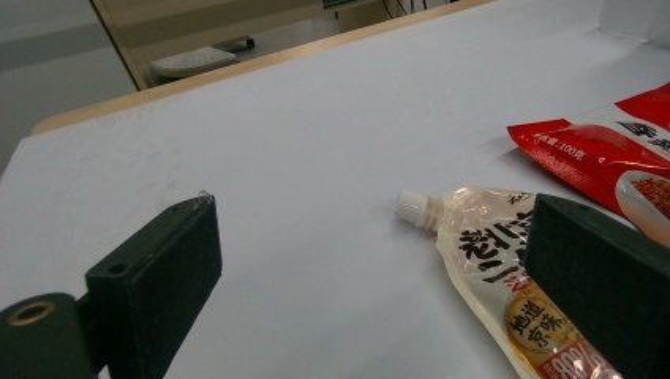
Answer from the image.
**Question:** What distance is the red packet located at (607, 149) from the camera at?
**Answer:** roughly 0.213 m

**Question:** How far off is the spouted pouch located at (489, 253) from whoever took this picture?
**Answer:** roughly 0.187 m

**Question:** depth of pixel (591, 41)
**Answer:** roughly 0.383 m

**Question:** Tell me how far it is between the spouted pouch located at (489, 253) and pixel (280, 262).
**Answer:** roughly 0.119 m

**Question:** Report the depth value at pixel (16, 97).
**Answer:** roughly 1.085 m

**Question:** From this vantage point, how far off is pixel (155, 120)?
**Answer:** roughly 0.342 m

